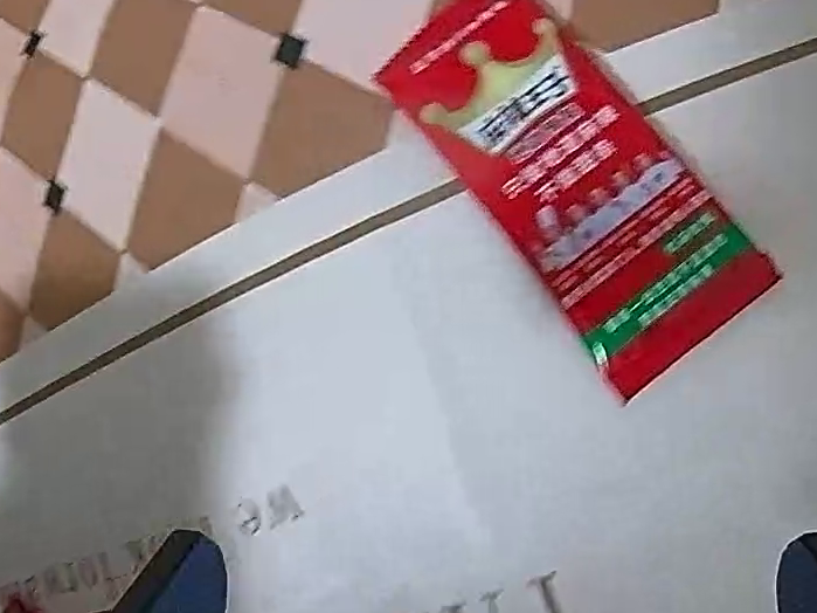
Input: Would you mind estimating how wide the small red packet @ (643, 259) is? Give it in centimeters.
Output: Approx. 5.4 cm
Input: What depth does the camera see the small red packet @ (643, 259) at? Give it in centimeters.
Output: Approx. 20.3 cm
